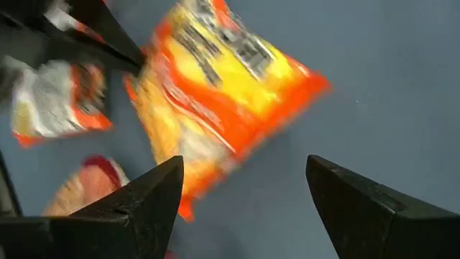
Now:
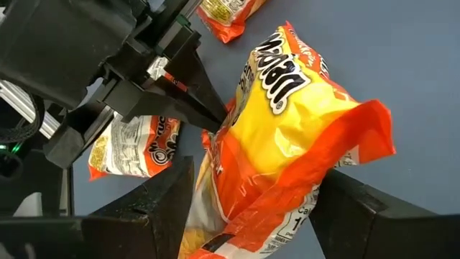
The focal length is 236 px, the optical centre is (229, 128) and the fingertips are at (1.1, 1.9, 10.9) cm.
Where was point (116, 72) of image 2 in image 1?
[11, 17]
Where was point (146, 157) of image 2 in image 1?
[75, 111]
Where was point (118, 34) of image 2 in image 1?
out of view
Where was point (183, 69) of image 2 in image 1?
[87, 13]
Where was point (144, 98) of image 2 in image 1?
[52, 46]
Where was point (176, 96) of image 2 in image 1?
[87, 41]
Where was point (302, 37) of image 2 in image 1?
out of view
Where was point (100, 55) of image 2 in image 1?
out of view
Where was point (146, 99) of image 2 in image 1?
[55, 46]
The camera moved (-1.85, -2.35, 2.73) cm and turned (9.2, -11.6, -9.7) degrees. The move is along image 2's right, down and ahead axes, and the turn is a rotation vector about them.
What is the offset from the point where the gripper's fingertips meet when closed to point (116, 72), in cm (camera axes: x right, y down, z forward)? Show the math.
In image 1: (11, 17)
Lens distortion: small
Without the rotation = (11, 17) rotated by (-9.2, 11.6, 9.7) degrees = (110, 47)
Disparity in y = 47 - 72 = -25 px
Pixels from centre = 47 - 128 = -81 px
Depth = (focal length · move down - pixels from centre · move ahead) / disparity = (236 · (-2.35) - (-81) · 2.73) / (-25) = (-554.6 - (-221.13)) / (-25) = -333.47 / (-25) = 13.3 cm
Right of the camera = (x - centre x) · depth / focal length = (116 - 229) · 13.3 / 236 = -6.4 cm
Down from the camera = (y - centre y) · depth / focal length = (72 - 128) · 13.3 / 236 = -3.2 cm
Offset = (right, down, depth) - fingertips = (-6.4, -3.2, 13.3) - (1.1, 1.9, 10.9) = (-7.5, -5.1, 2.4) cm
If I closed now, would that point be between the fingertips? no
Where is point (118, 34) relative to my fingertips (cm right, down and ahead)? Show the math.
In image 1: out of view, so can't triangulate
Depth ≈ 9.2 cm
Right of the camera = (x - centre x) · depth / focal length = (118 - 229) · 9.2 / 236 = -4.3 cm
Down from the camera = (y - centre y) · depth / focal length = (34 - 128) · 9.2 / 236 = -3.7 cm
Offset = (right, down, depth) - fingertips = (-4.3, -3.7, 9.2) - (1.1, 1.9, 10.9) = (-5.4, -5.6, -1.7) cm
If I closed now, would that point be between the fingertips? no
